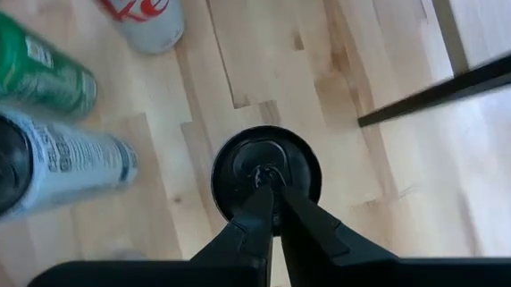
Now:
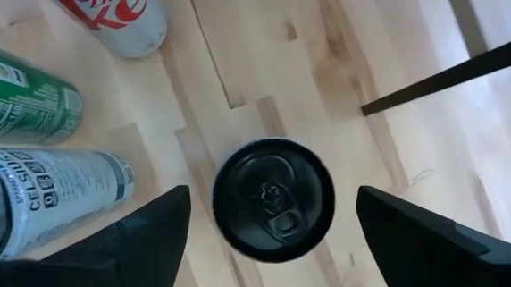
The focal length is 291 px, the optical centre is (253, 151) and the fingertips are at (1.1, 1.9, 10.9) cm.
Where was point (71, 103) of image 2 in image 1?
[88, 87]
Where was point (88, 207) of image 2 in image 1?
[95, 180]
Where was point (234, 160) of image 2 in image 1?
[232, 143]
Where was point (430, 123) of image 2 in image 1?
[422, 141]
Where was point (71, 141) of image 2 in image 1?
[83, 124]
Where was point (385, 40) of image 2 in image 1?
[385, 58]
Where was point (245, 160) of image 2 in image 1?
[242, 144]
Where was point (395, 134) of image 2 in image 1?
[388, 147]
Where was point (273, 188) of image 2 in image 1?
[267, 170]
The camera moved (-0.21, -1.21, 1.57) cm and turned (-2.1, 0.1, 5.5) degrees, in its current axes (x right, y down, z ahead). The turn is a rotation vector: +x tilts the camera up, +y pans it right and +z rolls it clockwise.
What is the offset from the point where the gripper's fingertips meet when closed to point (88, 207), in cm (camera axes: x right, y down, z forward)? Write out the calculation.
Same point in image 1: (95, 180)
Lens distortion: small
Corrected for the turn = (95, 180) rotated by (2.1, -0.1, -5.5) degrees = (98, 184)
Shift in y = 184 - 207 = -23 px
Pixels from centre = 184 - 151 = 33 px
Depth = (focal length × move down - pixels from centre × move ahead) / shift = (291 × (-1.21) - 33 × 1.57) / (-23) = (-352.11 - 51.81) / (-23) = -403.92 / (-23) = 17.6 cm
Right of the camera ≈ -10.1 cm
Down from the camera ≈ 3.5 cm
Offset = (right, down, depth) - fingertips = (-10.1, 3.5, 17.6) - (1.1, 1.9, 10.9) = (-11.2, 1.6, 6.7) cm
Between the fingers? no
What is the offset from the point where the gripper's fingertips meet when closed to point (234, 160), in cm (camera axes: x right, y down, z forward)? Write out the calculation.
Same point in image 1: (232, 143)
Lens distortion: small
Corrected for the turn = (232, 143) rotated by (2.1, -0.1, -5.5) degrees = (230, 134)
Shift in y = 134 - 160 = -26 px
Pixels from centre = 134 - 151 = -17 px
Depth = (focal length × move down - pixels from centre × move ahead) / shift = (291 × (-1.21) - (-17) × 1.57) / (-26) = (-352.11 - (-26.69)) / (-26) = -325.42 / (-26) = 12.5 cm
Right of the camera = (x - centre x) × depth / focal length = (234 - 253) × 12.5 / 291 = -0.8 cm
Down from the camera = (y - centre y) × depth / focal length = (160 - 151) × 12.5 / 291 = 0.4 cm
Offset = (right, down, depth) - fingertips = (-0.8, 0.4, 12.5) - (1.1, 1.9, 10.9) = (-1.9, -1.5, 1.6) cm
Between the fingers? no
